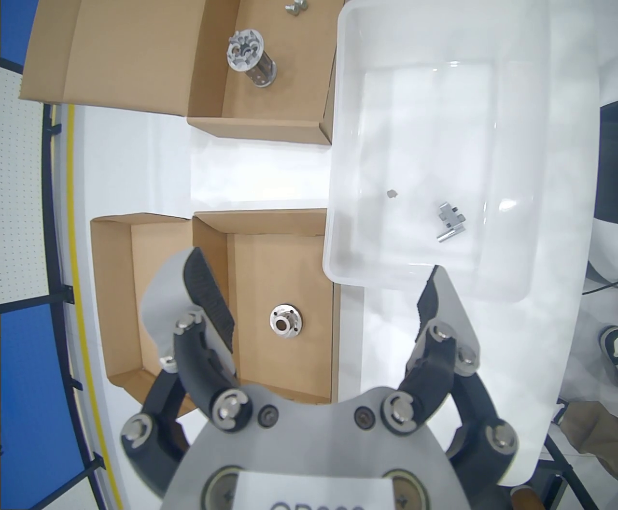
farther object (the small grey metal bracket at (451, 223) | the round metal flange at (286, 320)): the round metal flange
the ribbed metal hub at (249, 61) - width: 0.05m
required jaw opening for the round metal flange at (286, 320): 0.05m
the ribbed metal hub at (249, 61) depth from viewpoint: 0.30m
